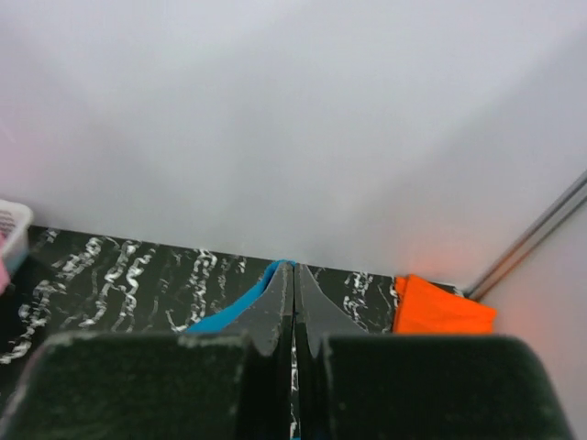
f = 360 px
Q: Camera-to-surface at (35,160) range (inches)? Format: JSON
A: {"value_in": 24.7}
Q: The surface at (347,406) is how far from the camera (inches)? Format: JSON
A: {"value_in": 1.2}
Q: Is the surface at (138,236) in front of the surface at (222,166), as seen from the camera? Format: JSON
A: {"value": false}
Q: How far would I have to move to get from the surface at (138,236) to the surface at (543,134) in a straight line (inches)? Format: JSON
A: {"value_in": 30.8}
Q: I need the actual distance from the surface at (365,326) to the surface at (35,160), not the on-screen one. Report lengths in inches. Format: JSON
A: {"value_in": 27.5}
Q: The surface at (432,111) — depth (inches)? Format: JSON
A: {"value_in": 20.7}
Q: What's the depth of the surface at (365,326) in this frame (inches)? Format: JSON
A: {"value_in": 29.5}
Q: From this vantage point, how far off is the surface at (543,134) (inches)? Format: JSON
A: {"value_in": 21.5}
